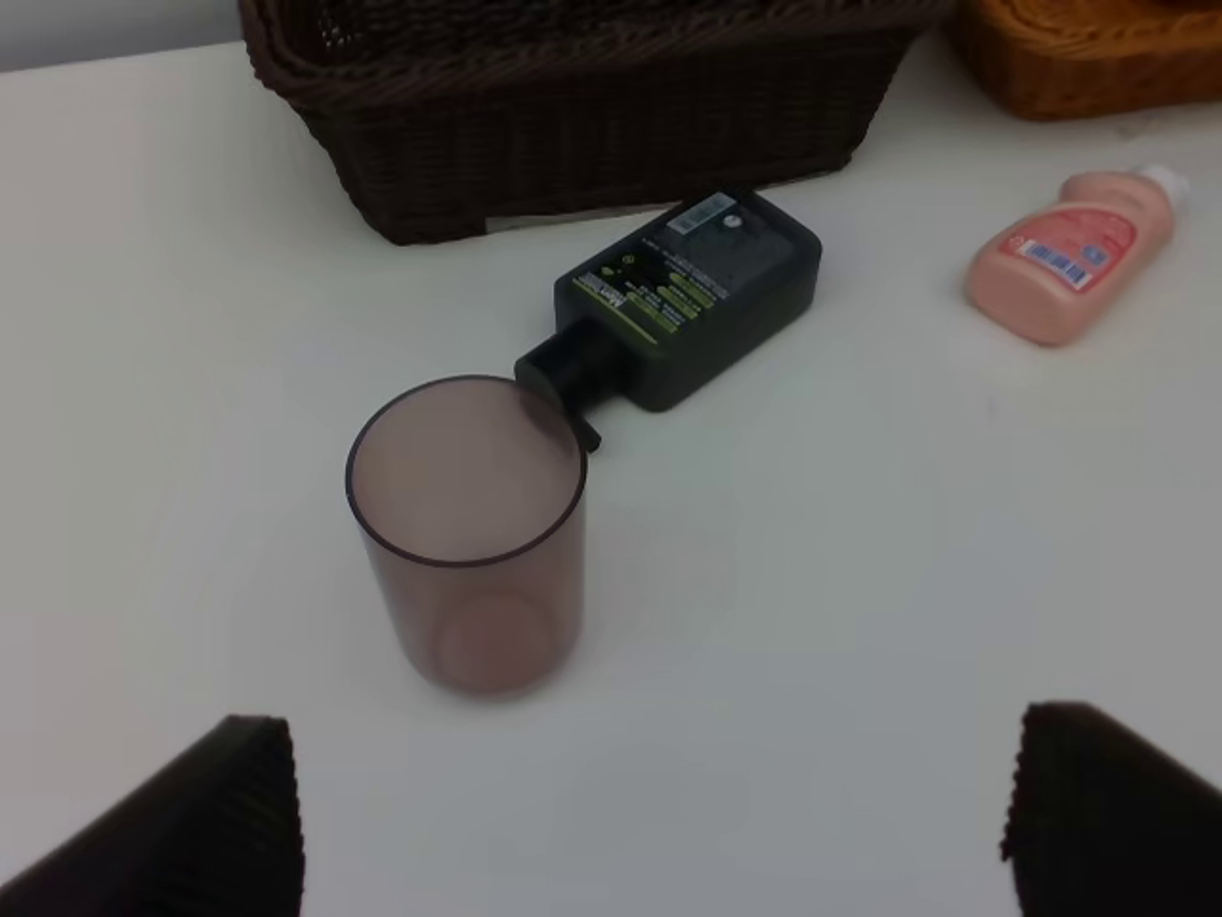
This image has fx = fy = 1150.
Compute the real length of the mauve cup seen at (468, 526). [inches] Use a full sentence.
Measured along its longest side, the mauve cup seen at (468, 526) is about 4.2 inches.
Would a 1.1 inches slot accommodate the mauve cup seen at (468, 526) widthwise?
no
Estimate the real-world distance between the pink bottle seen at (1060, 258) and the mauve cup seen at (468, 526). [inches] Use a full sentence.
The real-world distance between the pink bottle seen at (1060, 258) and the mauve cup seen at (468, 526) is approximately 10.6 inches.
